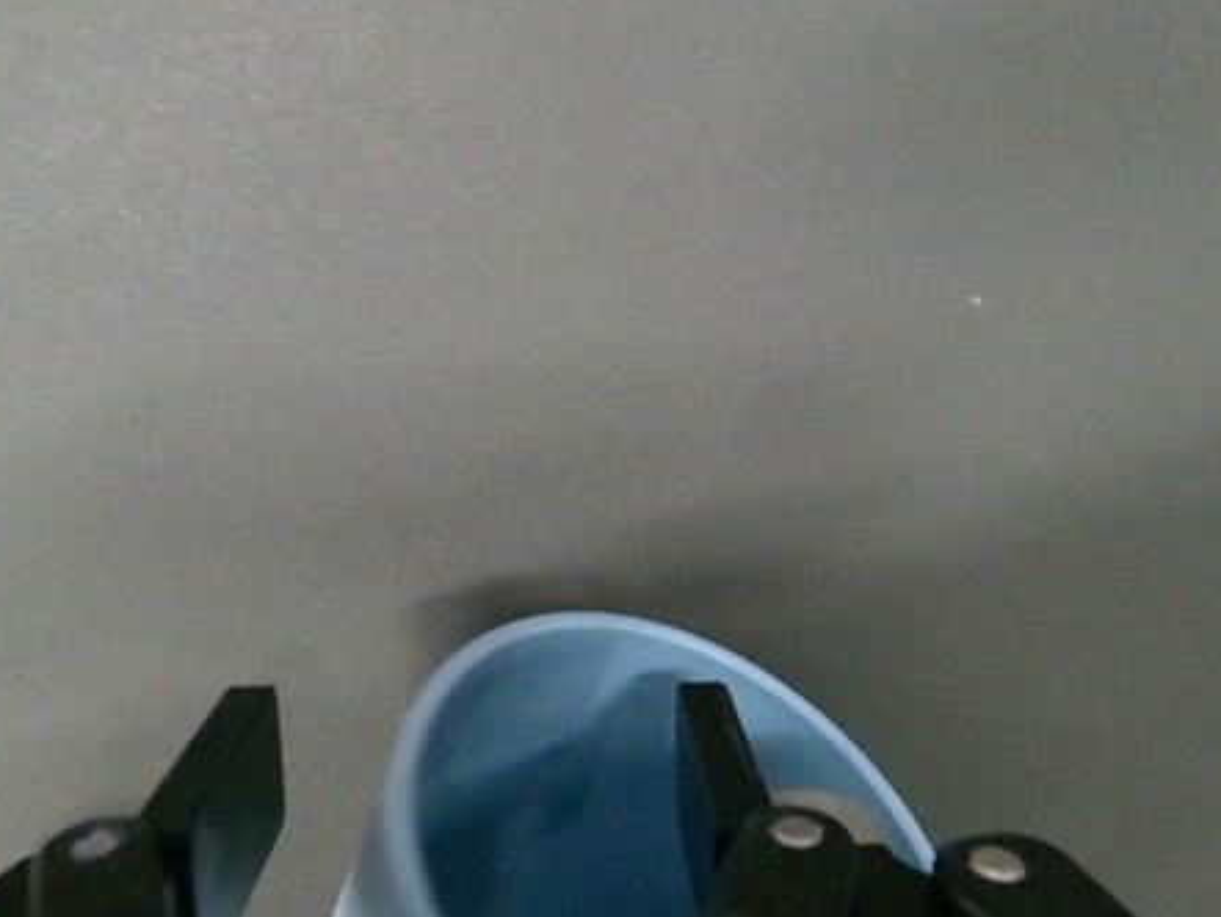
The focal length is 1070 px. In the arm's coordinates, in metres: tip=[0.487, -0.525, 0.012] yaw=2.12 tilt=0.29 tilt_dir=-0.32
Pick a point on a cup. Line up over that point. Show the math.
Cup: pixel (567, 835)
Going straight down, the gripper lands at: (480, 781)
Gap right in the image ≈ 0.011 m
Gap up in the image ≈ -0.015 m
Image right, in the arm's axes = (cos(yaw), sin(yaw)) = (cos(2.12), sin(2.12)) = (-0.522, 0.853)
Image up, in the arm's axes = (-sin(yaw), cos(yaw)) = (-0.853, -0.522)
Move = gap right * image right + gap up * image up = 0.011 * (-0.522, 0.853) + (-0.015) * (-0.853, -0.522) = (0.007, 0.017) m
Target = tip + move = (0.487, -0.525) + (0.007, 0.017) = (0.494, -0.508) m
Length of the move = sqrt(0.007^2 + 0.017^2) = 0.018 m
Lined up before the move (within 0.02 m)? 0.018 < 0.02, so yes
